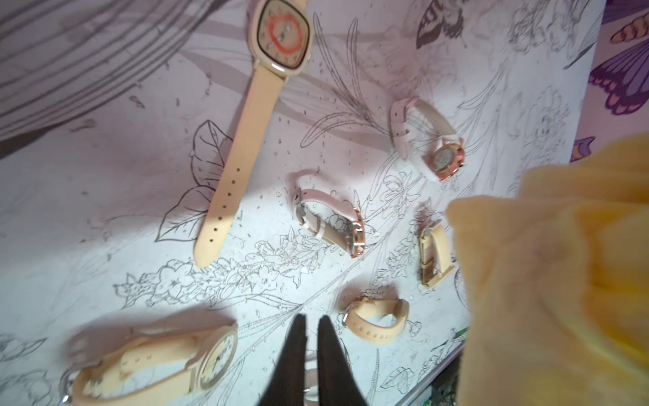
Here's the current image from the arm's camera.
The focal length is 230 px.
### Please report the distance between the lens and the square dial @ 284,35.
Maybe 12.2 centimetres.

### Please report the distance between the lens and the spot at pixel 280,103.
Maybe 13.7 centimetres.

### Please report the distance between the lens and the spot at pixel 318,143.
Maybe 15.5 centimetres.

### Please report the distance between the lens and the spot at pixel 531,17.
Maybe 24.5 centimetres.

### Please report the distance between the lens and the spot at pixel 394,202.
Maybe 20.6 centimetres.

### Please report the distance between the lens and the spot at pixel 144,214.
Maybe 11.7 centimetres.

